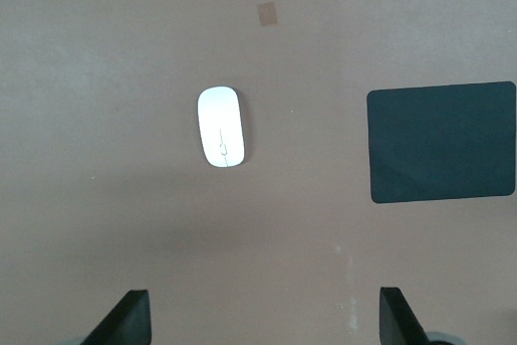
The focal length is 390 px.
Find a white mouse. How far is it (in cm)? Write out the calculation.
Position in the image: (218, 108)
Opposite edges: (215, 86), (225, 166)
Apparent size = √((225 − 215)² + (166 − 86)²) = 81 px
Physical size ≈ 11.4 cm
Depth = focal length × physical size / apparent size = 390 × 11.4 / 81 = 54.9 cm
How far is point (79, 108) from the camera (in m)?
0.556
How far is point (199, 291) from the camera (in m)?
0.597
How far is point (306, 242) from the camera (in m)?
0.579
